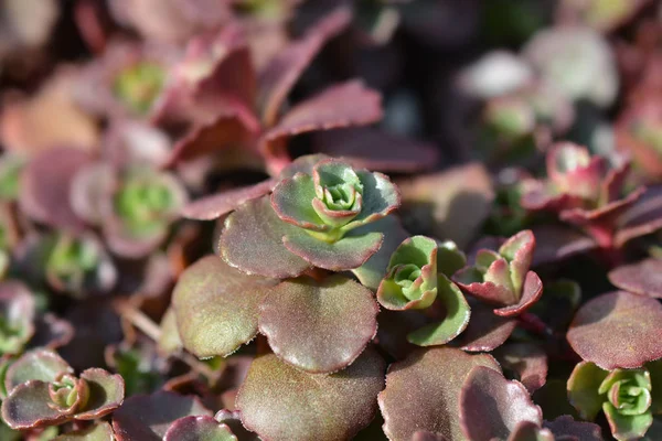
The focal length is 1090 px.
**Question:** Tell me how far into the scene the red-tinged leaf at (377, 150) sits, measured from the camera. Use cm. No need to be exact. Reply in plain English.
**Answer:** About 18cm.

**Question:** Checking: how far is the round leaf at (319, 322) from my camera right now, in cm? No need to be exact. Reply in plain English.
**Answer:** About 14cm.

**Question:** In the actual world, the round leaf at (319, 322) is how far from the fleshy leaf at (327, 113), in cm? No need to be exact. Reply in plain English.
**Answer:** approx 4cm

